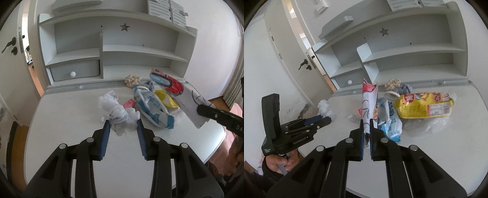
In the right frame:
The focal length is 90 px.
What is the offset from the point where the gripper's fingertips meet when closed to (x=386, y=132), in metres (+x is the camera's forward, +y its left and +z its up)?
(0.083, -0.047, -0.042)

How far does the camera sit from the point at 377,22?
333 millimetres

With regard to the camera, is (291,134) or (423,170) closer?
(423,170)

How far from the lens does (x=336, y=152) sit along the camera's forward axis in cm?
6.5

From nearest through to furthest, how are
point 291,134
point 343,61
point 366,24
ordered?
point 291,134 → point 366,24 → point 343,61

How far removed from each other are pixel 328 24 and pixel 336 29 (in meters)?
0.067

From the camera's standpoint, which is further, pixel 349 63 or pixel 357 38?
pixel 349 63

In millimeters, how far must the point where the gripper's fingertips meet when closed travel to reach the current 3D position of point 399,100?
137

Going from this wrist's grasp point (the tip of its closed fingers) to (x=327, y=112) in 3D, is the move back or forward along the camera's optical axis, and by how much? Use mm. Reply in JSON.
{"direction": "forward", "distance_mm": 81}

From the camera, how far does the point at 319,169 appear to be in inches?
1.88

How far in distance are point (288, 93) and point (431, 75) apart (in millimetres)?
1691

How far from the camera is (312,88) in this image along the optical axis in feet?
3.026

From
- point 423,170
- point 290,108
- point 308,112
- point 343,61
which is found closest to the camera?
point 423,170

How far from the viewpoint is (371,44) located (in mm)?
455

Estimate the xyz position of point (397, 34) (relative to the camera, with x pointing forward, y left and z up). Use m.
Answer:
(0.367, -0.157, 0.329)

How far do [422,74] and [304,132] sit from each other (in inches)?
18.63

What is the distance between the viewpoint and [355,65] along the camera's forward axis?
0.496 metres

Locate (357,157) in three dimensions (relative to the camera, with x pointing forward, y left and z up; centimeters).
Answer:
(6.5, 0.7, -4.7)

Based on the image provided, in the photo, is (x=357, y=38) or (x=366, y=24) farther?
(x=357, y=38)

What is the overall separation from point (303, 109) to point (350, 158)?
1.678 m

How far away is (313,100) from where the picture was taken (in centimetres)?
117.9

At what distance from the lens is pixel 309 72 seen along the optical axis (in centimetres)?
72.5

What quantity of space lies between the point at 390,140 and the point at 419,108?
155mm

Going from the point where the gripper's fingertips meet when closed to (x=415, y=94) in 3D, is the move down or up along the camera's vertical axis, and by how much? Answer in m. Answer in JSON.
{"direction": "up", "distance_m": 0.050}

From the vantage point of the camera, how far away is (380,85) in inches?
16.90

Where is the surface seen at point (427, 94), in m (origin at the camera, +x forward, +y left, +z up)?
(0.189, -0.143, 0.013)

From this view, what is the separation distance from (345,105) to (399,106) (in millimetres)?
269
